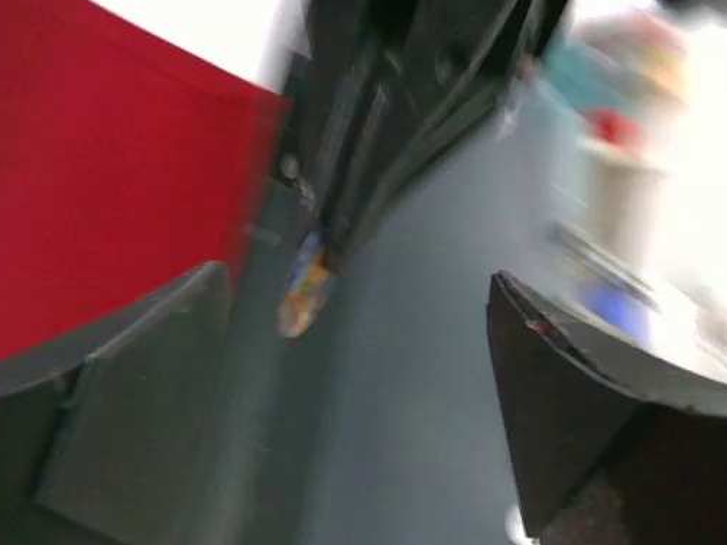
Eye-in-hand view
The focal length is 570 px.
[request] In the direction the gripper is pointing, how far off is the red cloth at pixel x=93, y=158?
[reply] approximately 8.8 inches
[request] does the tool need to go right to center on the red cloth at pixel x=93, y=158
[reply] nope
